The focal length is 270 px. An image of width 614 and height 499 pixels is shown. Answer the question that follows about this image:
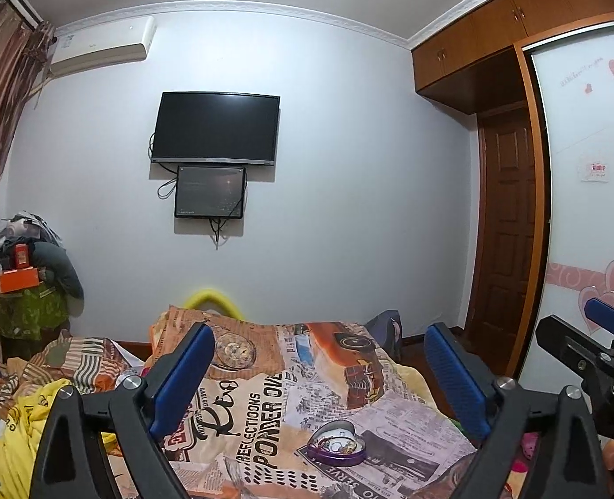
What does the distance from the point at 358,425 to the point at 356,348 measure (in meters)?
0.42

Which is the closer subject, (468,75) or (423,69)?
(468,75)

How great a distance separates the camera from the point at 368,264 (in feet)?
5.93

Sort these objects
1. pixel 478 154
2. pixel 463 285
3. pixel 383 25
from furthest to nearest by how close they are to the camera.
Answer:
pixel 463 285 → pixel 478 154 → pixel 383 25

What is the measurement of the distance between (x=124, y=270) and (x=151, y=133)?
0.83m

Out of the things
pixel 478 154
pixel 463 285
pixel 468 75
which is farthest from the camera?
pixel 463 285

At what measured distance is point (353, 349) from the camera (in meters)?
0.88

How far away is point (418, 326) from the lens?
2020 mm

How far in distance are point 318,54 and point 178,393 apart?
79.78 inches

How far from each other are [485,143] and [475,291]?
128.9 cm

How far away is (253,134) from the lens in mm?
1434

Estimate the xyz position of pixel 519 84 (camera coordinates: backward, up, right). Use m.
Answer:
(-1.141, 1.123, 1.412)

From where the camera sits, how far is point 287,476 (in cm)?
31.2

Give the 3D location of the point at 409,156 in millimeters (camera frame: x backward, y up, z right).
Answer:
(-1807, 683, 741)

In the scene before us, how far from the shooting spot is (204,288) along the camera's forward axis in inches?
60.12

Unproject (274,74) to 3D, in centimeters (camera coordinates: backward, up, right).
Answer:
(-148.2, 112.6, -22.1)

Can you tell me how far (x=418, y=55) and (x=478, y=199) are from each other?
4.310ft

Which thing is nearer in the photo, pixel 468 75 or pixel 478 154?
pixel 468 75

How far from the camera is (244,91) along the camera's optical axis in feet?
4.75

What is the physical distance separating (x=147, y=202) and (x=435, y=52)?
7.197 ft

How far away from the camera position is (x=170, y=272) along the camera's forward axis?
4.794ft

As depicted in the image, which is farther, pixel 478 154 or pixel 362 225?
pixel 478 154

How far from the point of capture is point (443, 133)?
1.88m
